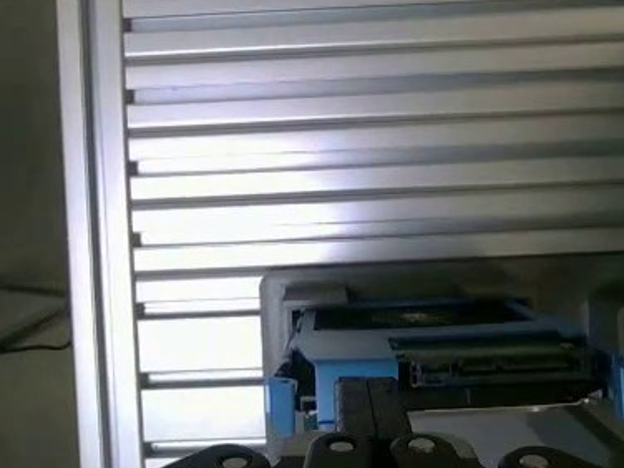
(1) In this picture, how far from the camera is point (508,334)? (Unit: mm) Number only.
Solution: 244
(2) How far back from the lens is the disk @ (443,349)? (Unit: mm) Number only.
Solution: 229
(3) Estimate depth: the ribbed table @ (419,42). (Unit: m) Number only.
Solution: 0.354
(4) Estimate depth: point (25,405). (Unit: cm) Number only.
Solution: 123.4
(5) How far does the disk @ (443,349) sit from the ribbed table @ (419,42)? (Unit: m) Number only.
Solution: 0.192
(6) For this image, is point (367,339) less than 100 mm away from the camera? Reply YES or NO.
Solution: NO
